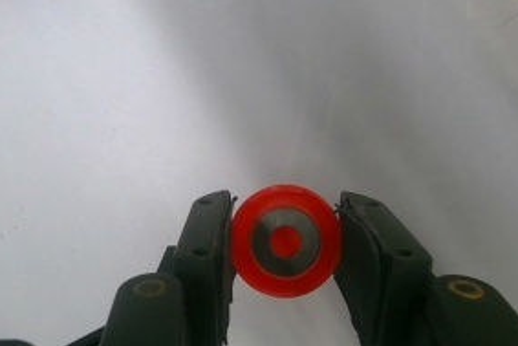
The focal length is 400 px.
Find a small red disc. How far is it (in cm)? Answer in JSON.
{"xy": [284, 227], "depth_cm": 8.8}
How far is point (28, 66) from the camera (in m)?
0.154
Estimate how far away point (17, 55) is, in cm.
15.4
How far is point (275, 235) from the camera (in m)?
0.089
